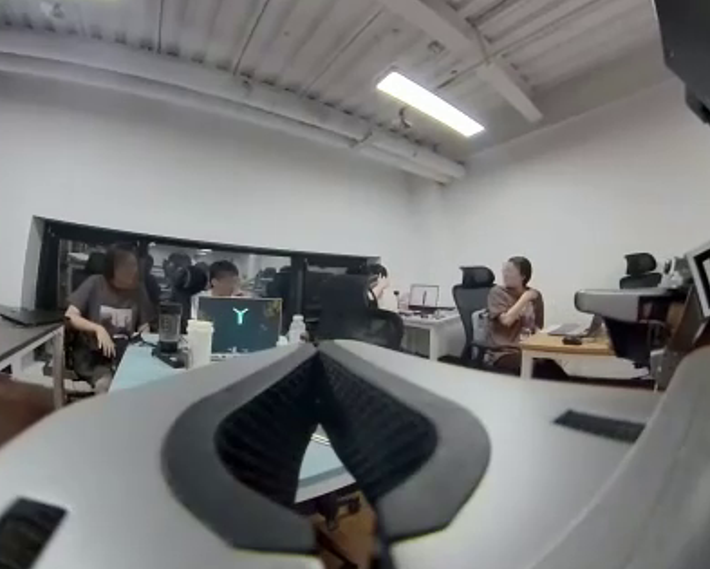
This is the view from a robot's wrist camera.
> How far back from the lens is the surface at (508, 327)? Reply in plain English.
From the lens, the surface at (508, 327) is about 1.86m away.
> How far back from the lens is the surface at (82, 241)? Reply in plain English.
From the lens, the surface at (82, 241) is about 1.57m away.
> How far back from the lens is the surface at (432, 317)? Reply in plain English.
From the lens, the surface at (432, 317) is about 2.47m away.
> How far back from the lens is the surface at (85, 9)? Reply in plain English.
From the lens, the surface at (85, 9) is about 0.66m away.
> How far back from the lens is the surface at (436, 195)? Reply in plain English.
From the lens, the surface at (436, 195) is about 3.43m away.
